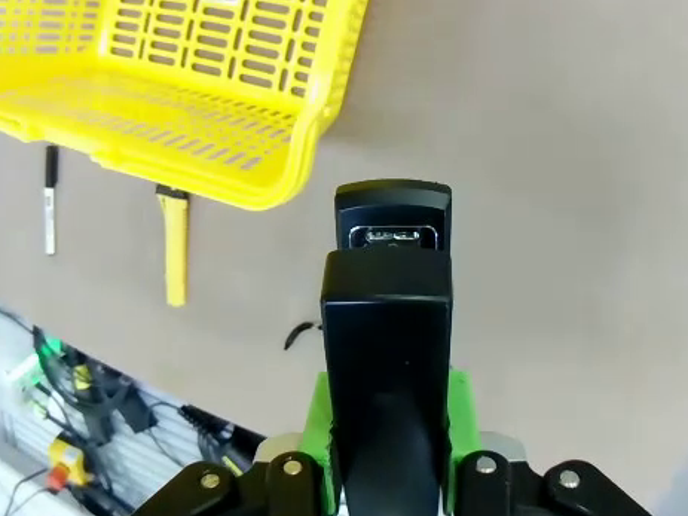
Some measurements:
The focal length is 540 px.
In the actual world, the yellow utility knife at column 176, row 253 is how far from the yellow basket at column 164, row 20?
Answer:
Straight line: 23.8 centimeters.
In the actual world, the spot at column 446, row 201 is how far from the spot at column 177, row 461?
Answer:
Straight line: 89.7 centimeters.
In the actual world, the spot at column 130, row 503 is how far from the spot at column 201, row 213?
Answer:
Straight line: 74.1 centimeters.
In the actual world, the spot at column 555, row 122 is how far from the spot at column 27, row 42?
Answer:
Straight line: 48.4 centimeters.
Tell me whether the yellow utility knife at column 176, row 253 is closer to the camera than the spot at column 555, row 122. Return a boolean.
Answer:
false
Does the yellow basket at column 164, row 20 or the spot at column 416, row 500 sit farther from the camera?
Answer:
The yellow basket at column 164, row 20 is further away.
